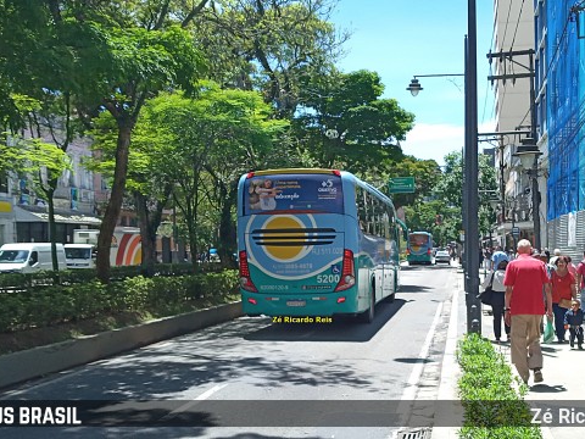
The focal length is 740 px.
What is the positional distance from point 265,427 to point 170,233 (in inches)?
1673

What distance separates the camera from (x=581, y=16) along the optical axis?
85.8 ft

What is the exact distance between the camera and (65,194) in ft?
178

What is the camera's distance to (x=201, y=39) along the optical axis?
857 inches

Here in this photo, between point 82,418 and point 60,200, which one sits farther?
point 60,200

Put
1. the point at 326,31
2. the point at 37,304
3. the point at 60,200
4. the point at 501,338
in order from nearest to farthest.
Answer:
the point at 37,304
the point at 501,338
the point at 326,31
the point at 60,200

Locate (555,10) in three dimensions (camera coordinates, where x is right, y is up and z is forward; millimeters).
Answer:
(11866, 9445, 33599)

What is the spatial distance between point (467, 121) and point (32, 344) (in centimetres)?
856

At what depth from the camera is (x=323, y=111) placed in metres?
36.5

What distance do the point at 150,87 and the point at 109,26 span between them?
2.04m

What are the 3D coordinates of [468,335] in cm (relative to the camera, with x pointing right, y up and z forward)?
(290, -191, 1222)

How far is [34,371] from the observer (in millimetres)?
11343

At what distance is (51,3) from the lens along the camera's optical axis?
10994 millimetres

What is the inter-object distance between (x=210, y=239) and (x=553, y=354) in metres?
28.4

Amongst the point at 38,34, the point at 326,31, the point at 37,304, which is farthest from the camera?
the point at 326,31

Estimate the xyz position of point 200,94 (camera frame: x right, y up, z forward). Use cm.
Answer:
(-261, 355, 2103)

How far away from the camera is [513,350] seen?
9.69 meters

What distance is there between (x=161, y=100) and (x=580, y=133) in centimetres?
1634

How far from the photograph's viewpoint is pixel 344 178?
16.3 meters

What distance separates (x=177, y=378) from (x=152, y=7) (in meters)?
10.9

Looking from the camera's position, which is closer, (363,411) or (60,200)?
(363,411)

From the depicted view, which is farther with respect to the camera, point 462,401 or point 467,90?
point 467,90

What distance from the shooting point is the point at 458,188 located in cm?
6093
